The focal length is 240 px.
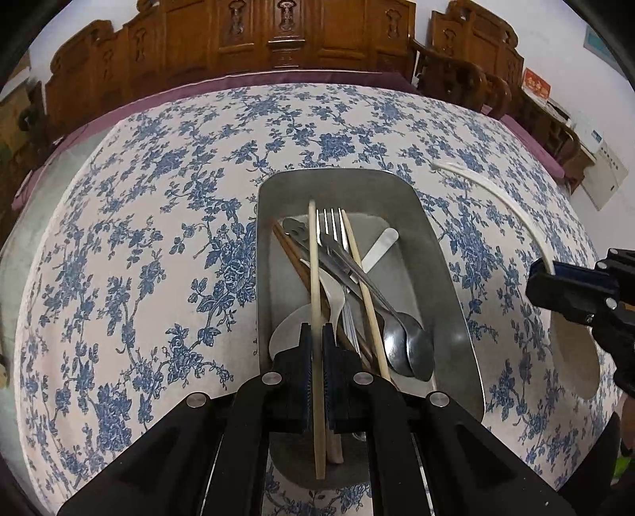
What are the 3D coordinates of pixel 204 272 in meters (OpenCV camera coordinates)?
(-0.095, 0.002, 0.191)

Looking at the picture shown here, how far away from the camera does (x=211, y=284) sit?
0.612ft

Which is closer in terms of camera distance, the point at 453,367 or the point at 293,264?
the point at 453,367

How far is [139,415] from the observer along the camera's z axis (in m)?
0.127

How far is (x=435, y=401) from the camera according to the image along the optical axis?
0.063 m

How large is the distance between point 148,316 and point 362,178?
0.699 ft

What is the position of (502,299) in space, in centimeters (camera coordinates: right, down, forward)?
(18.8, 3.0, 19.5)

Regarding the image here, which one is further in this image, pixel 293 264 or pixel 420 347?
pixel 293 264

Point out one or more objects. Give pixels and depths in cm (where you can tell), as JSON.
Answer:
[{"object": "white plastic spoon", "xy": [331, 293], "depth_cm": 16.3}, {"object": "metal tray", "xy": [445, 279], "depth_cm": 14.8}, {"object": "pale chopstick", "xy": [315, 278]}, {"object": "blue-flowered tablecloth", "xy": [158, 238], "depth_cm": 20.6}, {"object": "fork", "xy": [343, 239], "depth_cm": 20.0}]

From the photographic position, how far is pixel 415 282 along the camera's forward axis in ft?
0.627

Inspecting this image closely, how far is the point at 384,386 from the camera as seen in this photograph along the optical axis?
0.240 feet

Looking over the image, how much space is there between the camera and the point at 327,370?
86mm

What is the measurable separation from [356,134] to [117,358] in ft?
1.273

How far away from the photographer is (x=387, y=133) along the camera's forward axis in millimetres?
321

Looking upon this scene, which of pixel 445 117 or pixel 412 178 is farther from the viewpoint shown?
pixel 445 117

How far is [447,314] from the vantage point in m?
0.147

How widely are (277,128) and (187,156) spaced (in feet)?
0.438

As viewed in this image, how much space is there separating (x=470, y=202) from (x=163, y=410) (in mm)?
385
